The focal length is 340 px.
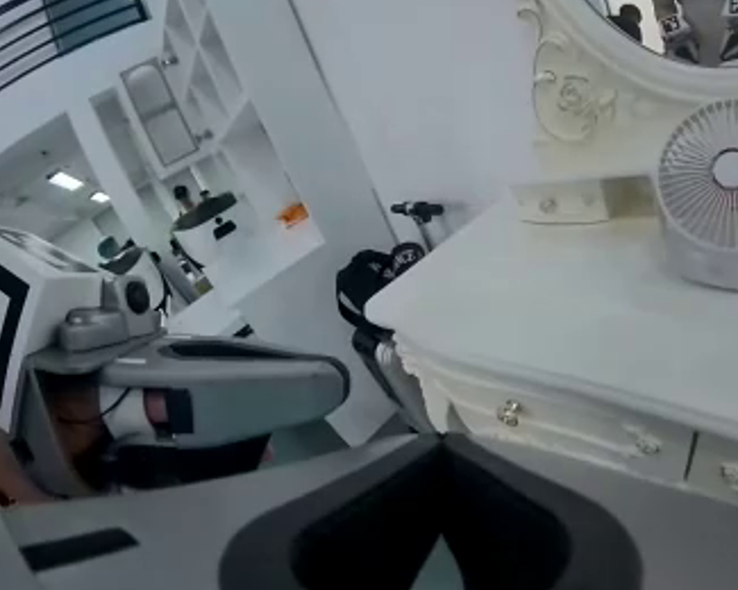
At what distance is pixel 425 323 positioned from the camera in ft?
1.522

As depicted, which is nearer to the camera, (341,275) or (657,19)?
(657,19)

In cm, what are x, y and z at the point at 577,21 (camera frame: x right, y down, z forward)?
(29.0, -41.4, 35.8)

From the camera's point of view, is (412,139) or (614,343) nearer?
(614,343)

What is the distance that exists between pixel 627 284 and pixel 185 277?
343.1cm

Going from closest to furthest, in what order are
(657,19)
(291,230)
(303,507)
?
(303,507) → (657,19) → (291,230)

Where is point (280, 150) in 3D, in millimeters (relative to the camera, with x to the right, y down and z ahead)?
(-291, -447, 1047)

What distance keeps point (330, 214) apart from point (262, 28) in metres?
0.653

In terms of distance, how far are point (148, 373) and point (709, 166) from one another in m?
0.414

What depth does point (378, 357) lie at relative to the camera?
2.874ft

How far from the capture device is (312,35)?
96.7 cm

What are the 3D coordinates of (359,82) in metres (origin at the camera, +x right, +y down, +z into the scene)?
(-0.049, -0.620, 0.918)

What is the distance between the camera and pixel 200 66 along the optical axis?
1.292m

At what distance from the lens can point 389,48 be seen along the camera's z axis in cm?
74.3

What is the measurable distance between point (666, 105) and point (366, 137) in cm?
87.4

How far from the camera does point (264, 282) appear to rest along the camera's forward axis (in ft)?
3.622

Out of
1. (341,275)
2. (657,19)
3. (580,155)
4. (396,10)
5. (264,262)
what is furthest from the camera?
(264,262)

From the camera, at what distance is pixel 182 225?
8.092ft

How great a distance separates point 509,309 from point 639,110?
37.8cm

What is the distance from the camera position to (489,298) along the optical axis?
0.435 metres

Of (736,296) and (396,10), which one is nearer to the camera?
(736,296)

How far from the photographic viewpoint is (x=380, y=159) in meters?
1.062

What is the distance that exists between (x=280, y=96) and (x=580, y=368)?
112.7 cm
